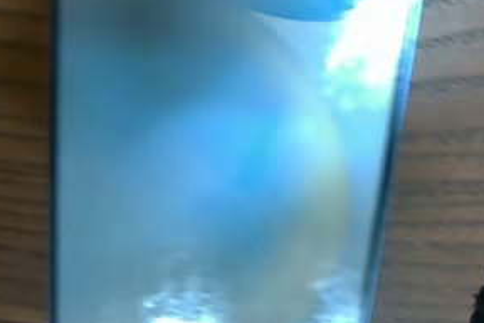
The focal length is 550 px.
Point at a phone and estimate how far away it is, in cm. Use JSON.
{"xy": [236, 10], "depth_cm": 11.1}
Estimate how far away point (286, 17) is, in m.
0.111
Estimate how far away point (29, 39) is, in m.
0.126
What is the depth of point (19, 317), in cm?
14.5
